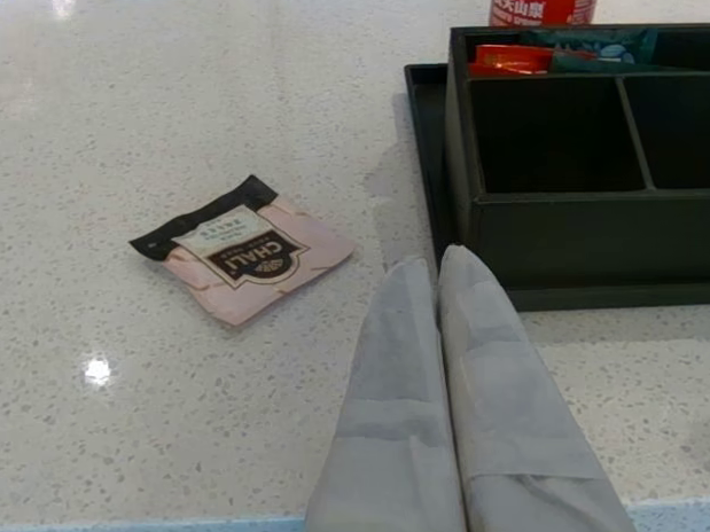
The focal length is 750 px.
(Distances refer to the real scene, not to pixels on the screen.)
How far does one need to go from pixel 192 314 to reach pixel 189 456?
8.7cm

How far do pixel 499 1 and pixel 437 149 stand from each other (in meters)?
0.088

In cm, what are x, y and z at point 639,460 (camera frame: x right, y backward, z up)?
(11.8, -30.1, -8.0)

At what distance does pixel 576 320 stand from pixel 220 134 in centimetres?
26.5

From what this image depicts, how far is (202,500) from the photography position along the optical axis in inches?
11.65

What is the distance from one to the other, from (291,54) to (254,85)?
0.050 metres

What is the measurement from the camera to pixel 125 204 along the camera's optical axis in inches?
17.61

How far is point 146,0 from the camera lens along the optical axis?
658mm

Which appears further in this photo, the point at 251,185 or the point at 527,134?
the point at 251,185

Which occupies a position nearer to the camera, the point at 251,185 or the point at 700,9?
the point at 251,185

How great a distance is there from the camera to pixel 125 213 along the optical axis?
0.442 metres

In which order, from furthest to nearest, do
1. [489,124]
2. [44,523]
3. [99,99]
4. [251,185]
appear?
[99,99]
[251,185]
[489,124]
[44,523]

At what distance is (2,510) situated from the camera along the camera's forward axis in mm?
296

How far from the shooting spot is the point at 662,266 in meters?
0.330

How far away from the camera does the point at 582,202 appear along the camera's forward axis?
0.303m

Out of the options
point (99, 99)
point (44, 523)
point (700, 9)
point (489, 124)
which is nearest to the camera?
point (44, 523)

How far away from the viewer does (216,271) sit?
39.0 centimetres

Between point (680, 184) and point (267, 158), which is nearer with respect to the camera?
point (680, 184)

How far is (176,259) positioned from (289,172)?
0.328ft

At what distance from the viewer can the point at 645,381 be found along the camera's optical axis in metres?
0.331

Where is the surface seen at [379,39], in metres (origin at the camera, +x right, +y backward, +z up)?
(0.018, -0.574, 0.169)

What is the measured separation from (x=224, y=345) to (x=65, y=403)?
0.076 meters

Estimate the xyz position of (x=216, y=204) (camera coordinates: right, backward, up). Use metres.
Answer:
(-0.079, -0.433, 0.034)
